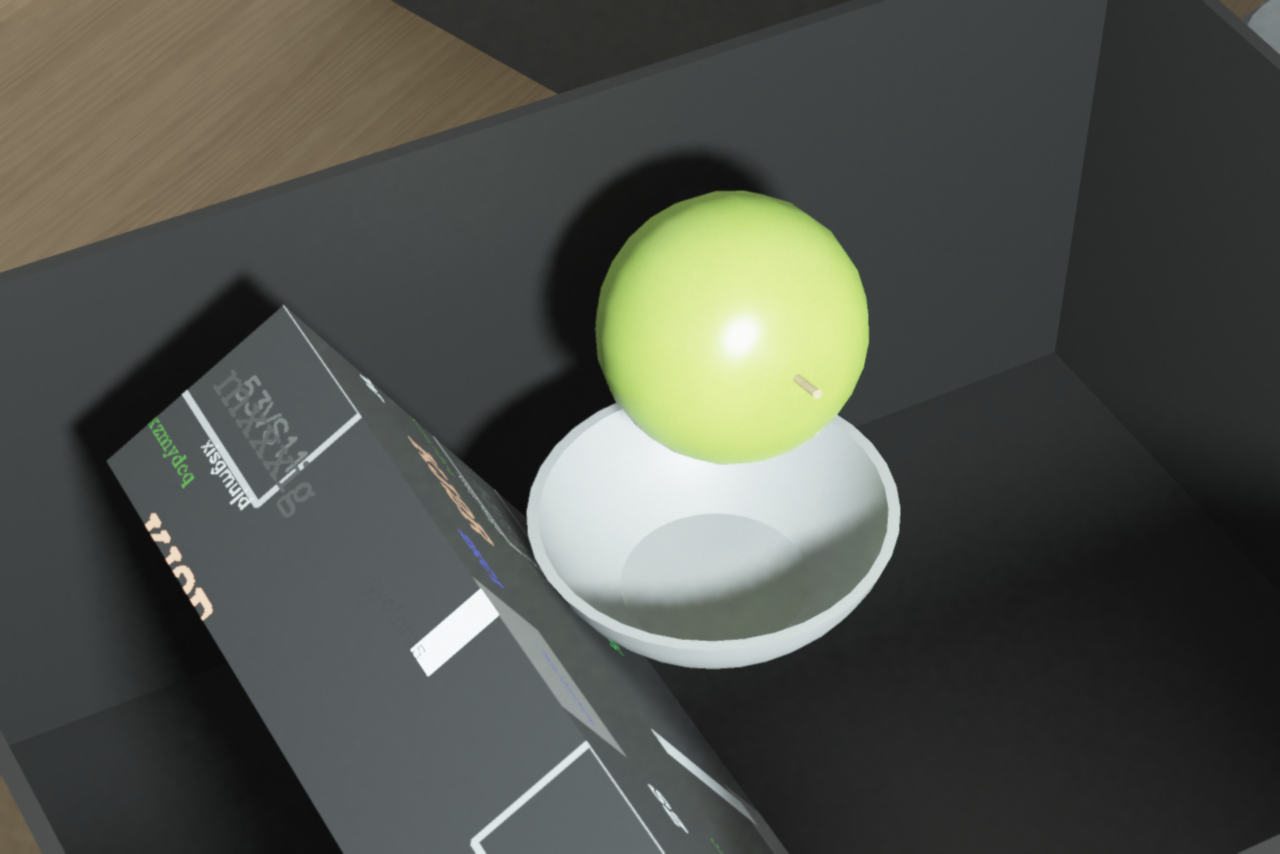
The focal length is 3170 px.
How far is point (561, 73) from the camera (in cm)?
111.9
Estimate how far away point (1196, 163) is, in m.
0.918
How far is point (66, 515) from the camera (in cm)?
85.5
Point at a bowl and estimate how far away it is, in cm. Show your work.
Position in the image: (711, 540)
Opposite edges: (528, 528), (893, 548)
Apparent span = √((893 − 528)² + (548 − 528)²) = 366 px
Physical span ≈ 9.6 cm
Depth = focal length × physical span / apparent span = 3170 × 9.6 / 366 = 83.1 cm
